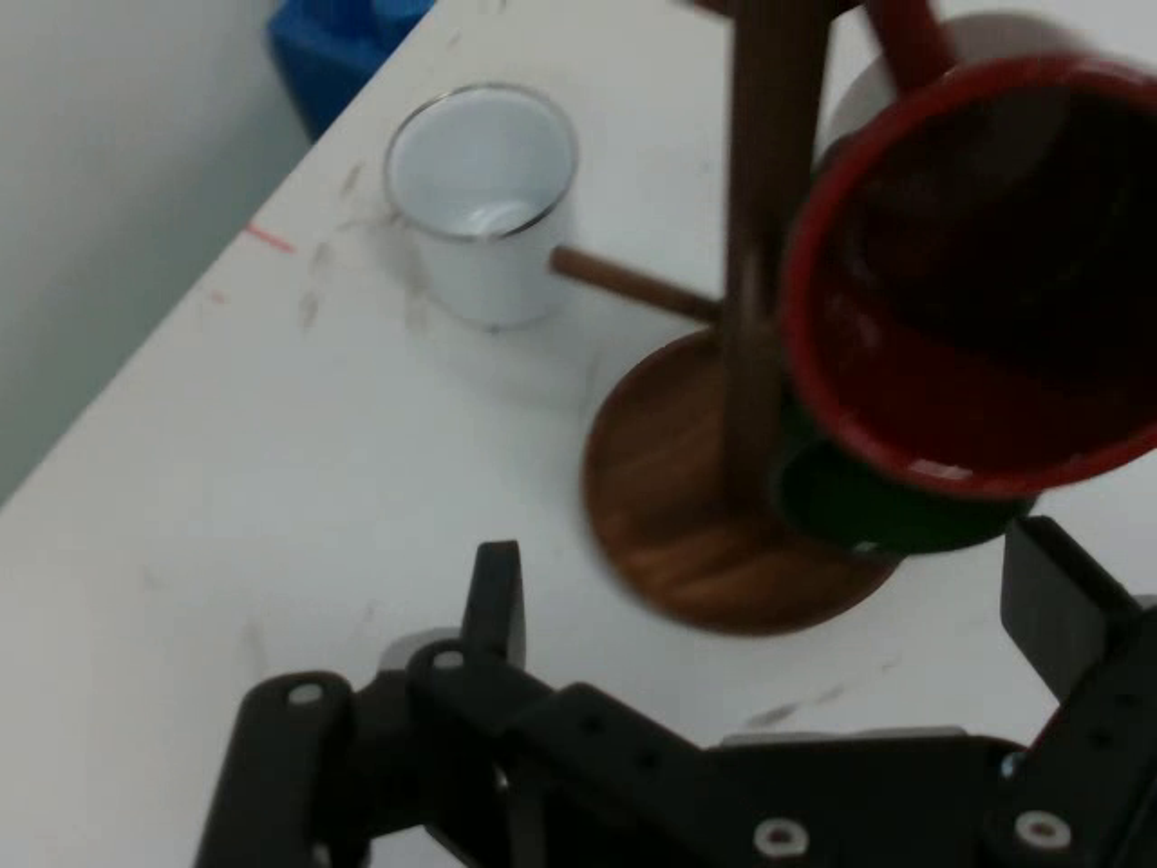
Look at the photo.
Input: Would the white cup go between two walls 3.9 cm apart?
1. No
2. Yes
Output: 1. No
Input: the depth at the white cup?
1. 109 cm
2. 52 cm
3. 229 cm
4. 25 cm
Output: 2. 52 cm
